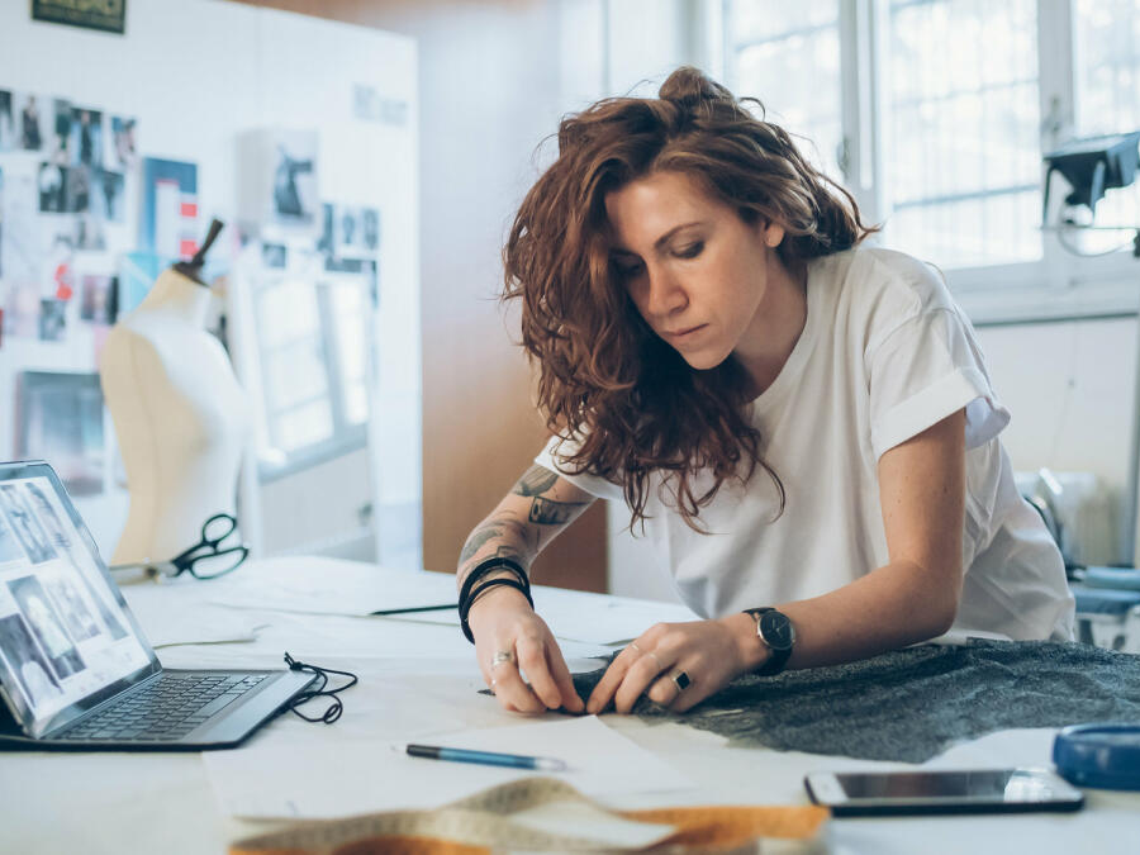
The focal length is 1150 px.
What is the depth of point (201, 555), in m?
1.70
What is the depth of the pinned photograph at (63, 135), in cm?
248.8
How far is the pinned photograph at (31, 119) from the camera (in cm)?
244.3
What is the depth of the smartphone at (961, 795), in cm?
61.3
